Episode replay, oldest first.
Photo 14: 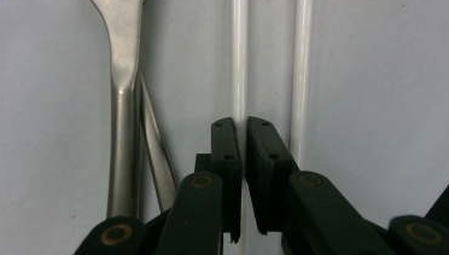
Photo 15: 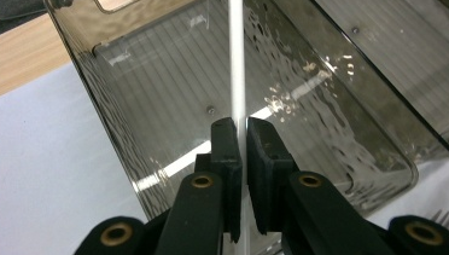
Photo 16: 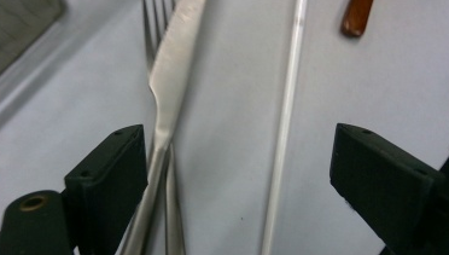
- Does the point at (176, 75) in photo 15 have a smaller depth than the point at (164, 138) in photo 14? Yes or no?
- no
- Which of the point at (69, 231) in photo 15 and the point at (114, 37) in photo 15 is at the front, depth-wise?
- the point at (69, 231) in photo 15
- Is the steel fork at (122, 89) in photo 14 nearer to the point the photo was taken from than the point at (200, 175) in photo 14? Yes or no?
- no
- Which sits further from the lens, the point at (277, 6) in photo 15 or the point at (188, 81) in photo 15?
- the point at (188, 81) in photo 15
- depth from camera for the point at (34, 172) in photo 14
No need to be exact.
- 12 cm
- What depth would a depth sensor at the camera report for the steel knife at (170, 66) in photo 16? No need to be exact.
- 15 cm
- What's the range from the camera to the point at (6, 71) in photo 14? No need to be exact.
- 11 cm
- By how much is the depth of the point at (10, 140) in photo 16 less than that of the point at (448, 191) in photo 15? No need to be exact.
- 8 cm
